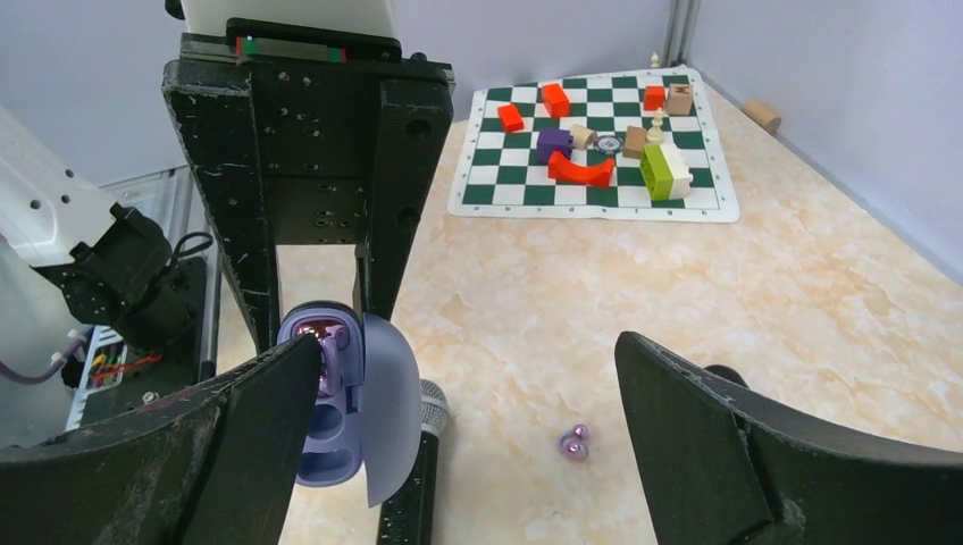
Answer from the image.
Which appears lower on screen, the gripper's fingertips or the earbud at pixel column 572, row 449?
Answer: The earbud at pixel column 572, row 449.
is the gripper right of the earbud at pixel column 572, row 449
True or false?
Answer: False.
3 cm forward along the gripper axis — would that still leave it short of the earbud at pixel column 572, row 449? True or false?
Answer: True.
